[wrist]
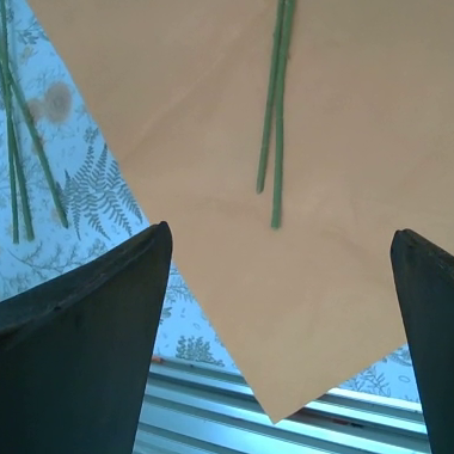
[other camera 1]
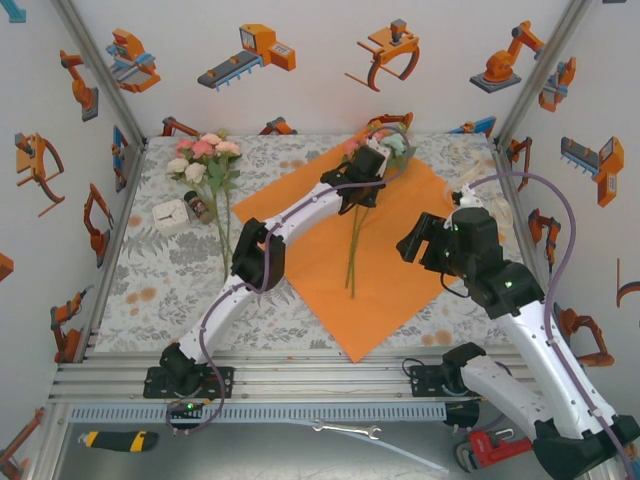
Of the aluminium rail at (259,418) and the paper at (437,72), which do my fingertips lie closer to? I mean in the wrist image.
The paper
